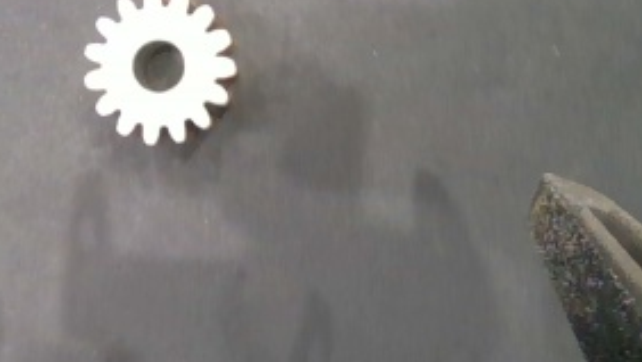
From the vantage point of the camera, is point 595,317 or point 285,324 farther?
point 285,324

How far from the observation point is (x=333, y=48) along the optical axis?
0.229 metres

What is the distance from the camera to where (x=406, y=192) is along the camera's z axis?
23.4 centimetres

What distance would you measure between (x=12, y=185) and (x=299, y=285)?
9.8 cm

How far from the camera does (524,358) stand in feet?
0.790

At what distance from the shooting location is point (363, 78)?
0.756ft

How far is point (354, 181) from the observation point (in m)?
0.233

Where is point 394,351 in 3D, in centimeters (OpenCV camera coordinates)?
(2.2, 5.4, 23.9)

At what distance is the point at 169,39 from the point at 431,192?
0.091 m

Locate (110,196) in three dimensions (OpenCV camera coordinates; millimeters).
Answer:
(-68, 5, 230)

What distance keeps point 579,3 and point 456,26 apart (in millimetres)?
34

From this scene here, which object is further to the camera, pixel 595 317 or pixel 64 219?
pixel 64 219

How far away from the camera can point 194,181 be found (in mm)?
231

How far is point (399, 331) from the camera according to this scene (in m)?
0.239

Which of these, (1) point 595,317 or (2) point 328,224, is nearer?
(1) point 595,317

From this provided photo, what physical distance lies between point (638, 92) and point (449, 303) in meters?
0.081

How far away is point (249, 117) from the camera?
23.0 centimetres

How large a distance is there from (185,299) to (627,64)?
0.147 metres

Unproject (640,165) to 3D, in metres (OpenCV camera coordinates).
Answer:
(0.091, -0.004, 0.236)

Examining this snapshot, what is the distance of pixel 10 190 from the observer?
0.749 ft
